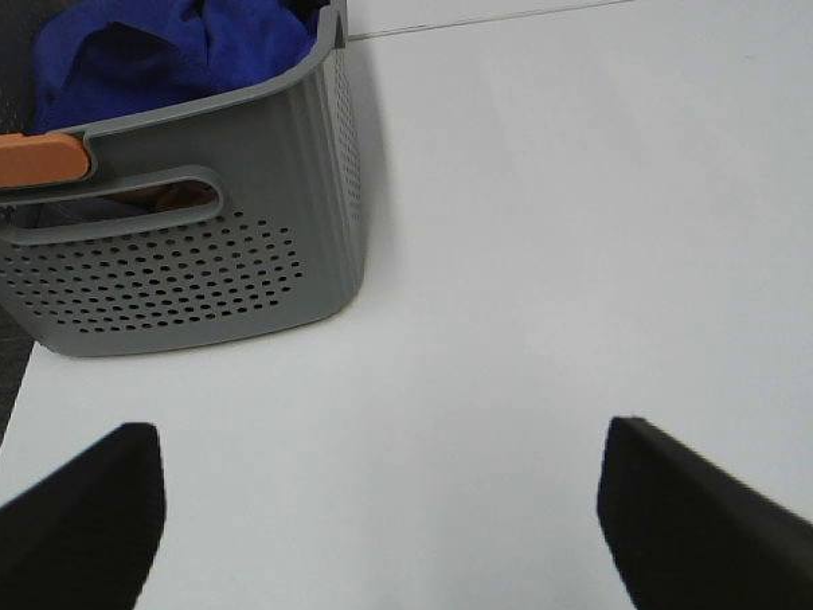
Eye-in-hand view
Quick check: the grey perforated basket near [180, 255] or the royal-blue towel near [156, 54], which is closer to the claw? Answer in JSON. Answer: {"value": "grey perforated basket"}
